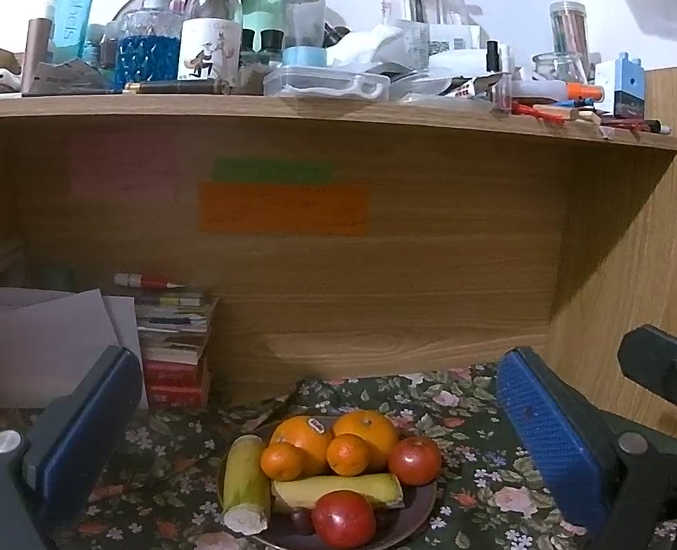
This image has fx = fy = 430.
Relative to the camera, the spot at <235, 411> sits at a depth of 48.6 centimeters.
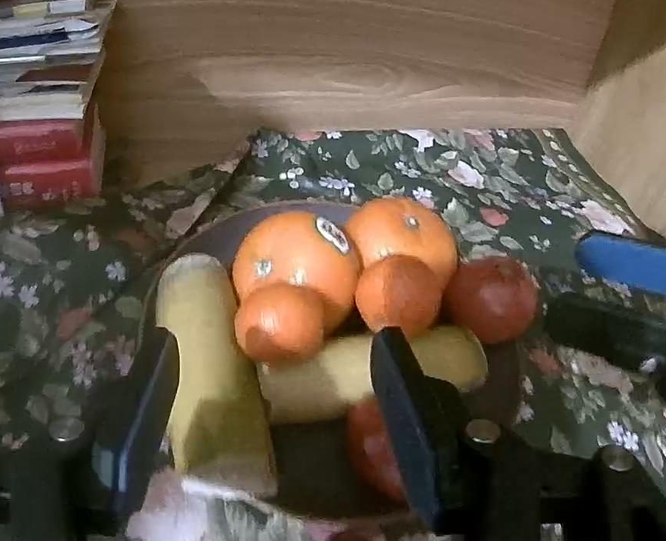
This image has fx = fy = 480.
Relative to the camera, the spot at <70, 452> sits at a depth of 6.9 centimeters.
